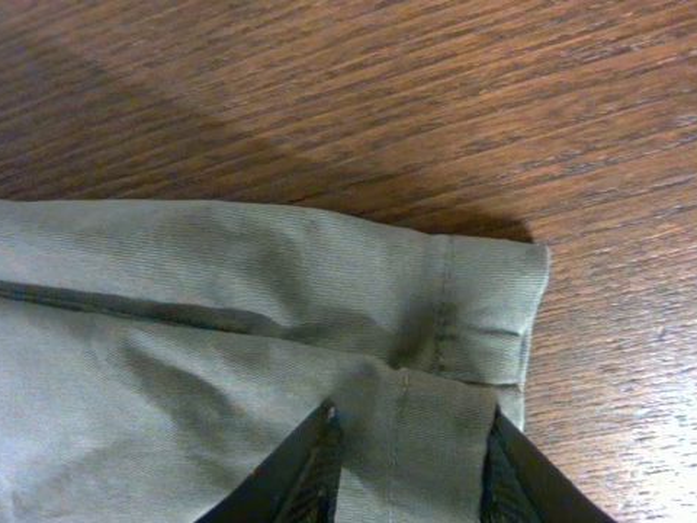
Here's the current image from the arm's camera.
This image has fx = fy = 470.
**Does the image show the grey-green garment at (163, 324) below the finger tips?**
no

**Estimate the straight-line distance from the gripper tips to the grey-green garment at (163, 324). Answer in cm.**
roughly 5.9 cm

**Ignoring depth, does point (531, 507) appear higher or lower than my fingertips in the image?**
lower

